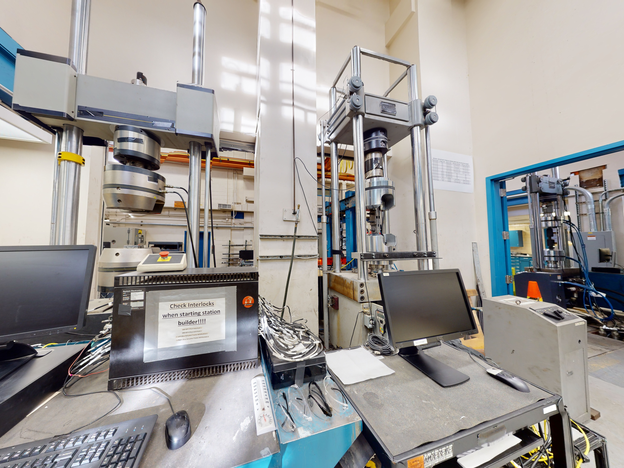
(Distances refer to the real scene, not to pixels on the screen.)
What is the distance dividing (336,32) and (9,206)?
3922 mm

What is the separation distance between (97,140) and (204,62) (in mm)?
1452

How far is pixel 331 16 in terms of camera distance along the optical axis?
122 inches

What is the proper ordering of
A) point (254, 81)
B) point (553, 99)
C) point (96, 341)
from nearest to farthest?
point (96, 341), point (553, 99), point (254, 81)

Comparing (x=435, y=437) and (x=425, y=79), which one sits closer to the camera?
(x=435, y=437)

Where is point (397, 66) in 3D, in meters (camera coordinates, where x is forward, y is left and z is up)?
(3.01, -0.98, 2.06)

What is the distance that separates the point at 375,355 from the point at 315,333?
705 mm

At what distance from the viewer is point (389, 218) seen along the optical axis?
95.6 inches

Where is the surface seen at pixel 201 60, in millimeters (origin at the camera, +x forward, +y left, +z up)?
(1225, 648, 983)

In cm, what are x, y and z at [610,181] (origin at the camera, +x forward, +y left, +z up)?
(432, -455, 82)

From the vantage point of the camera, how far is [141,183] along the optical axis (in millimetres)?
879

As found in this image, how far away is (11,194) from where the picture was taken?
1.46m

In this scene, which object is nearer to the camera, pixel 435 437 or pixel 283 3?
pixel 435 437

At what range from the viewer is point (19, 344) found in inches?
22.4

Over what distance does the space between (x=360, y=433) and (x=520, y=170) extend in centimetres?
269

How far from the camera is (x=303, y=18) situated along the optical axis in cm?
184

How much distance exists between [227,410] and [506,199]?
319 cm

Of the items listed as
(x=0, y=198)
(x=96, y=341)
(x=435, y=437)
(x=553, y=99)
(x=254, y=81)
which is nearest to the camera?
(x=435, y=437)

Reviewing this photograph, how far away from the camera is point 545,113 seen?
2258 mm

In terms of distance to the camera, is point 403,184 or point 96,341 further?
point 403,184

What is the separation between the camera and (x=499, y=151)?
8.25ft

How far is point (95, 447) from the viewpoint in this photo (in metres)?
0.39

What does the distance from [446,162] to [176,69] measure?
298cm
